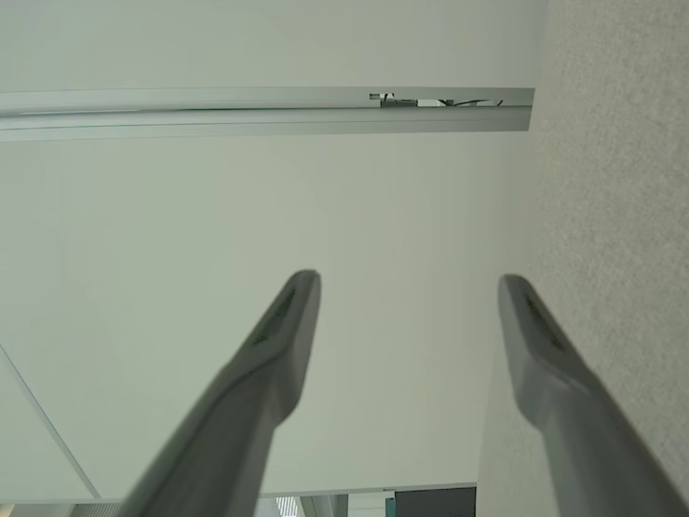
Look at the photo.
the spot at pixel (383,445) distance from viewpoint = 44 inches
the spot at pixel (366,410) distance from viewpoint = 41 inches
depth at the spot at pixel (72,439) = 44 inches
closest to lens, the spot at pixel (679,286) or the spot at pixel (423,369) = the spot at pixel (679,286)
camera depth of the spot at pixel (495,215) = 29 inches
camera-to-spot at pixel (584,208) distance = 9 inches
line length the spot at pixel (72,439) to the spot at pixel (366,410) = 27 inches
